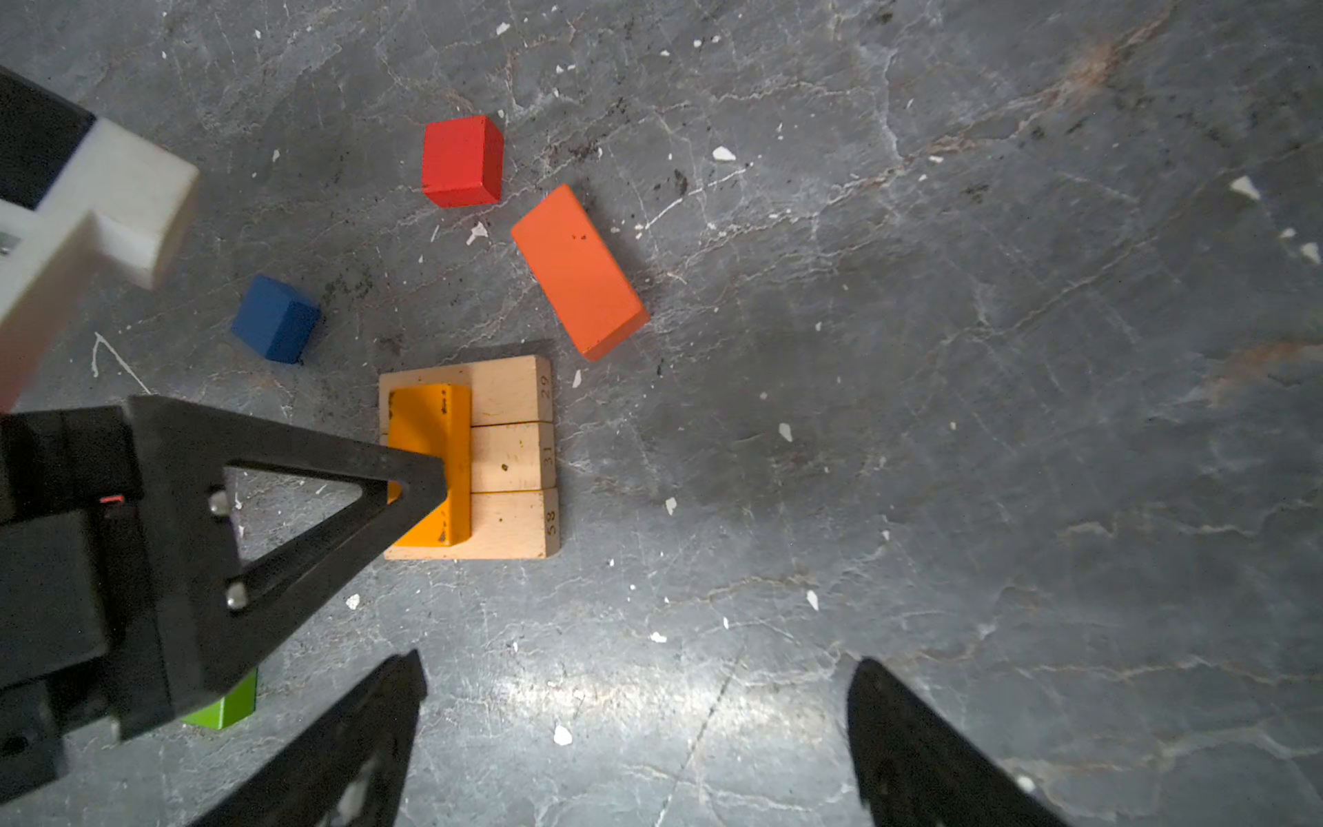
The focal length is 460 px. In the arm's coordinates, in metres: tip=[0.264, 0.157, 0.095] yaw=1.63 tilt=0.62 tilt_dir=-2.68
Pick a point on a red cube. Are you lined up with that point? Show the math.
Red cube: at (462, 161)
Where the gripper would land if lowered straight down: (688, 578)
Gap right in the picture ≈ -0.091 m
Gap up in the picture ≈ 0.160 m
Picture right, in the arm's axes = (cos(yaw), sin(yaw)) = (cos(1.63), sin(1.63)) = (-0.059, 0.998)
Picture up, in the arm's axes = (-sin(yaw), cos(yaw)) = (-0.998, -0.059)
Move = gap right × picture right + gap up × picture up = -0.091 × (-0.059, 0.998) + 0.160 × (-0.998, -0.059) = (-0.154, -0.100) m
New position = tip + move = (0.264, 0.157) + (-0.154, -0.100) = (0.110, 0.057) m
Distance to move = √((-0.154)² + (-0.100)²) = 0.184 m
Lined up (within 0.02 m)? 0.184 ≥ 0.02, so no
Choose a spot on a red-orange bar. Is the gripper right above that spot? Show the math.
Red-orange bar: at (579, 273)
Where the gripper would land if lowered straight down: (688, 578)
Gap right in the picture ≈ -0.039 m
Gap up in the picture ≈ 0.109 m
Picture right, in the arm's axes = (cos(yaw), sin(yaw)) = (cos(1.63), sin(1.63)) = (-0.059, 0.998)
Picture up, in the arm's axes = (-sin(yaw), cos(yaw)) = (-0.998, -0.059)
Move = gap right × picture right + gap up × picture up = -0.039 × (-0.059, 0.998) + 0.109 × (-0.998, -0.059) = (-0.106, -0.045) m
New position = tip + move = (0.264, 0.157) + (-0.106, -0.045) = (0.158, 0.112) m
Distance to move = √((-0.106)² + (-0.045)²) = 0.115 m
Lined up (within 0.02 m)? 0.115 ≥ 0.02, so no
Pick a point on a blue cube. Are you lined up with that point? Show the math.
Blue cube: at (275, 319)
Where the gripper would land if lowered straight down: (688, 578)
Gap right in the picture ≈ -0.189 m
Gap up in the picture ≈ 0.104 m
Picture right, in the arm's axes = (cos(yaw), sin(yaw)) = (cos(1.63), sin(1.63)) = (-0.059, 0.998)
Picture up, in the arm's axes = (-sin(yaw), cos(yaw)) = (-0.998, -0.059)
Move = gap right × picture right + gap up × picture up = -0.189 × (-0.059, 0.998) + 0.104 × (-0.998, -0.059) = (-0.093, -0.195) m
New position = tip + move = (0.264, 0.157) + (-0.093, -0.195) = (0.171, -0.038) m
Distance to move = √((-0.093)² + (-0.195)²) = 0.216 m
Lined up (within 0.02 m)? 0.216 ≥ 0.02, so no
